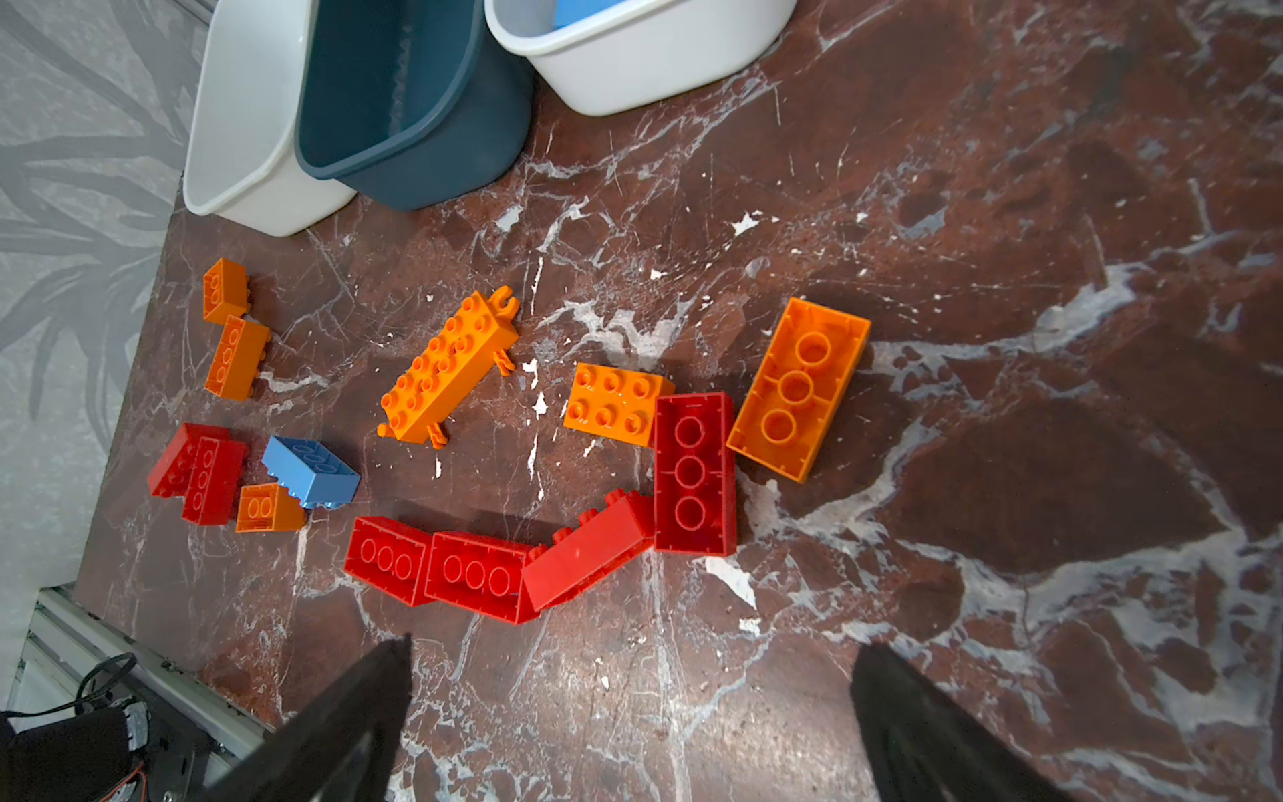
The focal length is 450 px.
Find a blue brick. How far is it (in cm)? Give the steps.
Pixel: (309, 472)
Edges: (270, 440), (346, 503)
Size in pixels = sqrt((346 - 270)^2 + (503 - 440)^2) = 99 px
Real size ≈ 6.9 cm
Distance = focal length * real size / size in pixels = 450 * 6.9 / 99 = 31.4 cm
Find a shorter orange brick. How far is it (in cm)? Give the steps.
Pixel: (224, 279)
Edges: (226, 259), (226, 321)
Size in pixels = 321 - 259 = 62 px
Real size ≈ 5.5 cm
Distance = focal length * real size / size in pixels = 450 * 5.5 / 62 = 39.9 cm
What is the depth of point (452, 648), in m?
0.259
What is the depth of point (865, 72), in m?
0.212
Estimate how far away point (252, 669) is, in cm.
33.5
